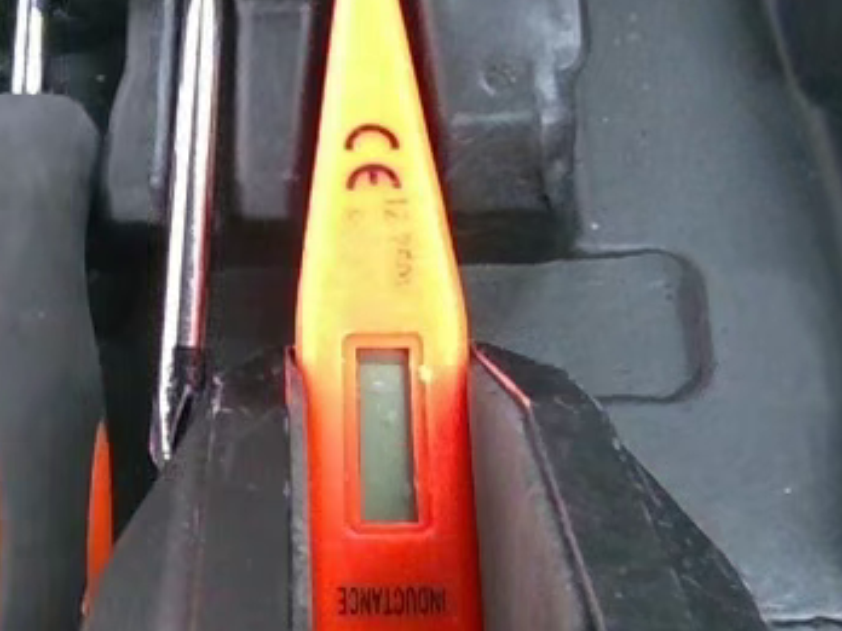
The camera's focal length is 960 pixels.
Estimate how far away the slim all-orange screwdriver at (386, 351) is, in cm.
9.0
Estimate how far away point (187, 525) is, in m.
0.068
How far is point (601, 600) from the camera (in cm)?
6.0
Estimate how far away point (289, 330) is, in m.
0.108
